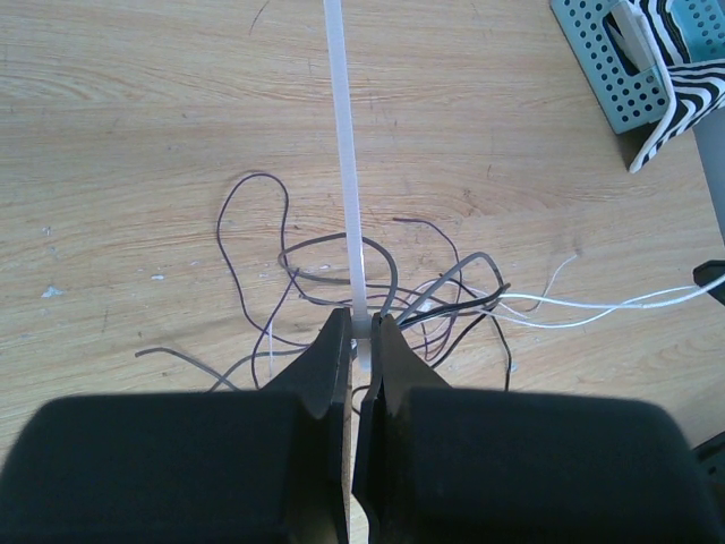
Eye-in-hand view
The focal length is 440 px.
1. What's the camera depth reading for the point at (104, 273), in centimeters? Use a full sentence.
By my estimate, the point at (104, 273) is 31.4 cm from the camera.
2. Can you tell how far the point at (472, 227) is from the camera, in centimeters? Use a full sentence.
From the lens, the point at (472, 227) is about 45.9 cm away.
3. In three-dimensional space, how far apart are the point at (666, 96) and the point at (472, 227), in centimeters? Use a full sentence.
A straight line from the point at (666, 96) to the point at (472, 227) would be 28.6 cm long.
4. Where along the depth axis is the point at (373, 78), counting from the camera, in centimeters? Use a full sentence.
The camera is separated from the point at (373, 78) by 43.5 cm.
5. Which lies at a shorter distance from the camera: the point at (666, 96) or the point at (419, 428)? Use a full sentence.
Between the point at (666, 96) and the point at (419, 428), the one more in the foreground is the point at (419, 428).
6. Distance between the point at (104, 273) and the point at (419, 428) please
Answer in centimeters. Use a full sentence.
A straight line from the point at (104, 273) to the point at (419, 428) would be 33.8 cm long.
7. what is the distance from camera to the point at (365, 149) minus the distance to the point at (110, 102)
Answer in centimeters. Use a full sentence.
Along the optical axis, the point at (365, 149) is offset behind the point at (110, 102) by 8.7 cm.
